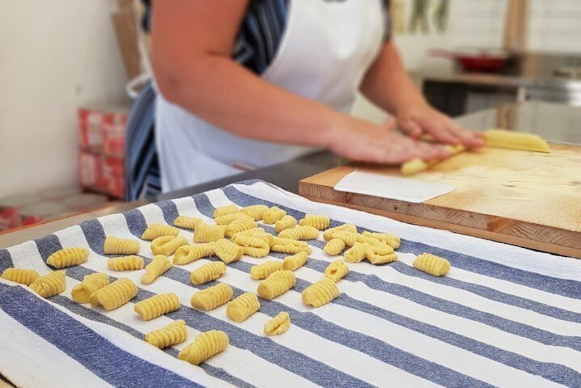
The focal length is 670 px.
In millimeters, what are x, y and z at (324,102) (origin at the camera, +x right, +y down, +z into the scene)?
(71, -190, 1395)

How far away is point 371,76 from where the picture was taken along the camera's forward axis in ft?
5.14

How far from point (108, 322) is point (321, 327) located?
0.17 m

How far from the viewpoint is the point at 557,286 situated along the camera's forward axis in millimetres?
623

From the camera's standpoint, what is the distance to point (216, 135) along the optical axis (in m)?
1.30

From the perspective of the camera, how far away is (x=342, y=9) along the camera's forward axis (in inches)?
52.4

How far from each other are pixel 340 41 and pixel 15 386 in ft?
3.31

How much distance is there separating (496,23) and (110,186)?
7.12 ft

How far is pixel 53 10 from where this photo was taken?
1473 millimetres

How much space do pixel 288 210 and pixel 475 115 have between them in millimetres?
933

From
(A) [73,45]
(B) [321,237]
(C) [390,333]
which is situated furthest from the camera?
(A) [73,45]

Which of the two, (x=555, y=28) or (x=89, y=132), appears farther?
(x=555, y=28)

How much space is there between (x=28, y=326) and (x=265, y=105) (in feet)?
2.10

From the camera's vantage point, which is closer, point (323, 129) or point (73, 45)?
point (323, 129)

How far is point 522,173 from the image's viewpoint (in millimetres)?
957

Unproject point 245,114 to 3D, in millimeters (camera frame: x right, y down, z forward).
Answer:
(-74, -131, 1098)

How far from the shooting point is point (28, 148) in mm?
1375

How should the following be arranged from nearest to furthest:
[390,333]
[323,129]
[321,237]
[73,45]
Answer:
1. [390,333]
2. [321,237]
3. [323,129]
4. [73,45]

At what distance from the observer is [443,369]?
0.48m

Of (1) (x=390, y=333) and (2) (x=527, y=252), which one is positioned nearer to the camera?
(1) (x=390, y=333)

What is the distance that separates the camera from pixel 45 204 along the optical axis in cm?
132

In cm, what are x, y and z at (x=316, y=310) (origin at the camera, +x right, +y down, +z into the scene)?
(2, 10, 57)

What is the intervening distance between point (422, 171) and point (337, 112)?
7.5 inches
